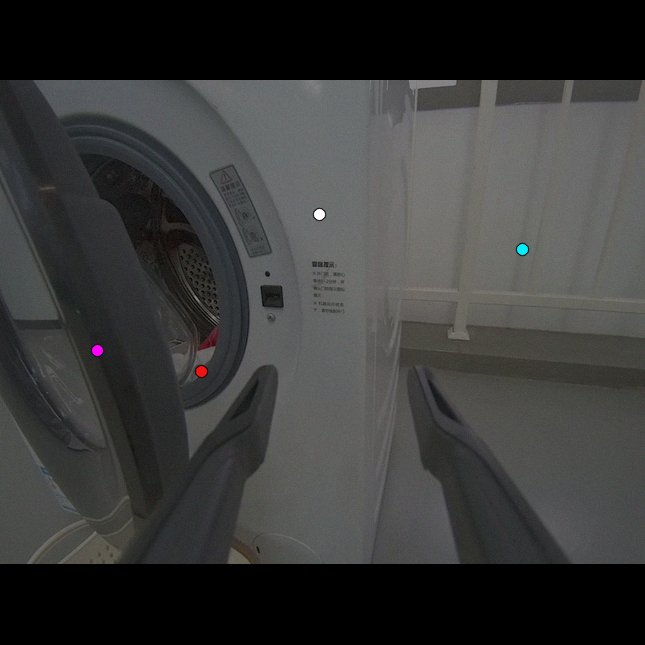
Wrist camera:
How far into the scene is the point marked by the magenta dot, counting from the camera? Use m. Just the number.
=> 0.154
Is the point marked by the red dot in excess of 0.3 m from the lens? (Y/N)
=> Y
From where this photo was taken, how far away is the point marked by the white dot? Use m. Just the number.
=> 0.265
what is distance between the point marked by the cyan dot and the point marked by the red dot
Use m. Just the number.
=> 1.029
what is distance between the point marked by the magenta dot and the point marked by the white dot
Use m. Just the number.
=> 0.181
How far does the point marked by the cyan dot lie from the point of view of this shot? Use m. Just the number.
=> 1.017
